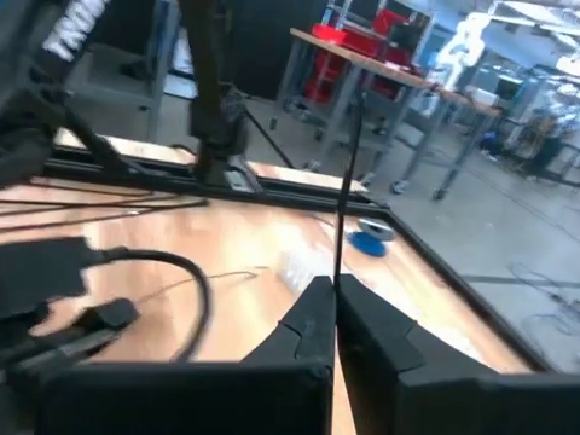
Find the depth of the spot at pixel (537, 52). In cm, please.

413.9

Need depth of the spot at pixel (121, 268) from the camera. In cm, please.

42.7

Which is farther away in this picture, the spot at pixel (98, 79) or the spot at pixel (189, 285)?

spot at pixel (98, 79)

